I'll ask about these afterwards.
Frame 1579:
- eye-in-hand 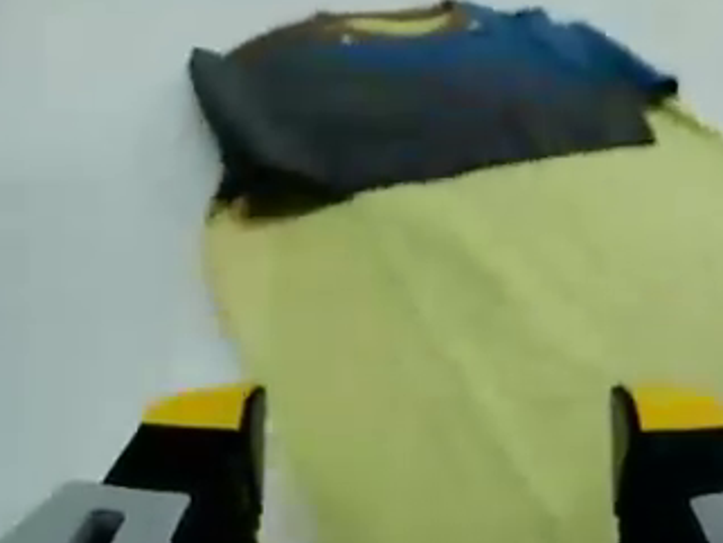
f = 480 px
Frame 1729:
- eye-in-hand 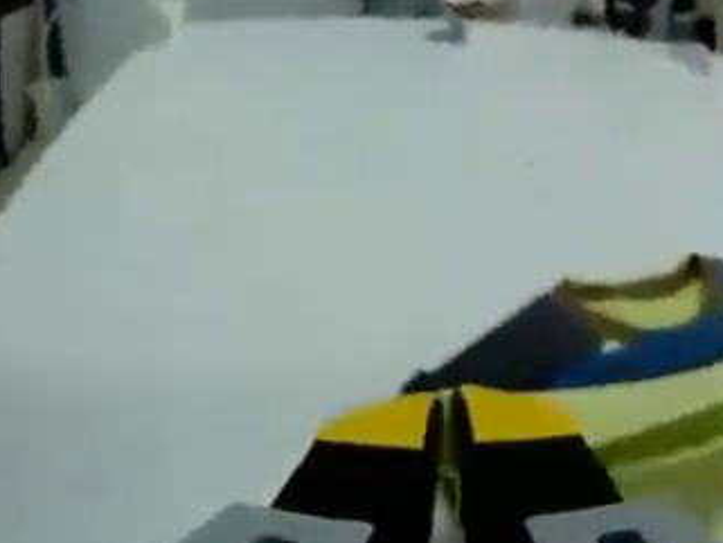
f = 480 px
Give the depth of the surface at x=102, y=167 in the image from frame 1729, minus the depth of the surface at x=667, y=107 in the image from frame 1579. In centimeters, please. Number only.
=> 14.5
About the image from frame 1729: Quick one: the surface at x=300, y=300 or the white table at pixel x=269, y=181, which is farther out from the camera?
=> white table at pixel x=269, y=181
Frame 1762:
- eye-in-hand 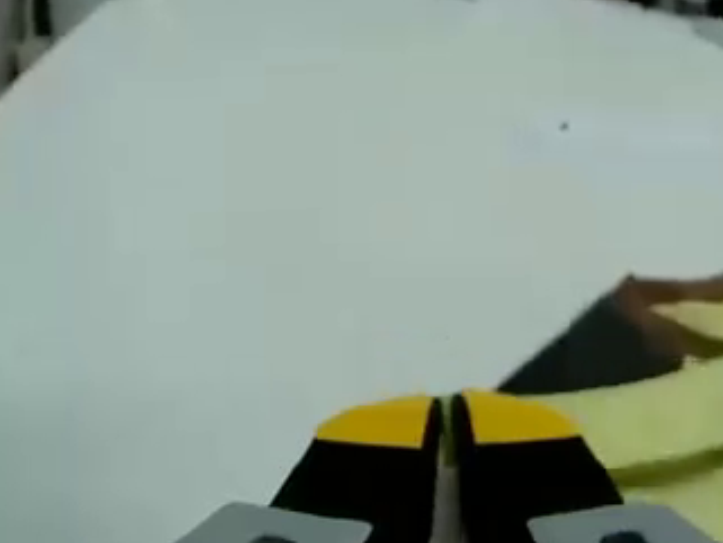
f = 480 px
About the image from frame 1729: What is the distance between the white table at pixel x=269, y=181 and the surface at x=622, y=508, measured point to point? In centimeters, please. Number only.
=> 42.3
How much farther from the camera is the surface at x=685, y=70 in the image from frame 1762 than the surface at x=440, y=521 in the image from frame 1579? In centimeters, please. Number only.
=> 37.7
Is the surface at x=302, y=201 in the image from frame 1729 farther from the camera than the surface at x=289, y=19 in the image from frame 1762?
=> no
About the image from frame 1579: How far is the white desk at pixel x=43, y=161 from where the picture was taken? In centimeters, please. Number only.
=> 24.9
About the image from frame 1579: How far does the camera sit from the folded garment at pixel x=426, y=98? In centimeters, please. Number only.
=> 28.4
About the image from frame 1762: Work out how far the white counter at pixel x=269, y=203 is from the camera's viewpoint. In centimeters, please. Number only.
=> 25.6
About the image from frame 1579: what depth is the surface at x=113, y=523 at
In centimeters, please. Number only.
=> 6.2
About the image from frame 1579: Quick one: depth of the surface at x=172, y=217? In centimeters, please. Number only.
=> 23.0
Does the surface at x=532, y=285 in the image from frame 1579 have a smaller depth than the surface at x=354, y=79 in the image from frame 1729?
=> yes
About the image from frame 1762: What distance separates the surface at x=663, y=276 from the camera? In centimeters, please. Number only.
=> 22.8
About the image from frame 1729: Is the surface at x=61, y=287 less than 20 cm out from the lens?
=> no
